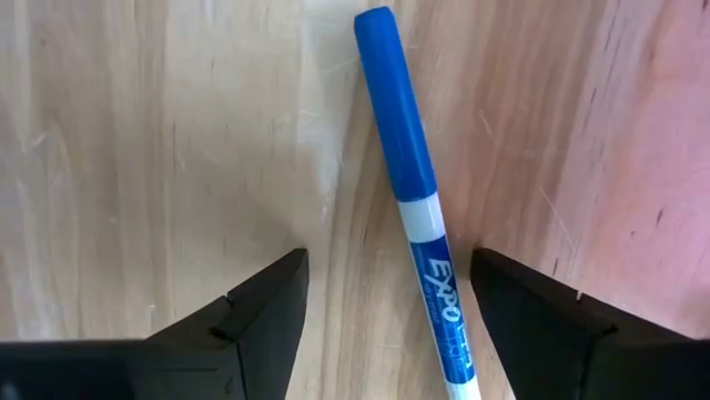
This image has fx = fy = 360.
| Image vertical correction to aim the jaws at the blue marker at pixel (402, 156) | Up |
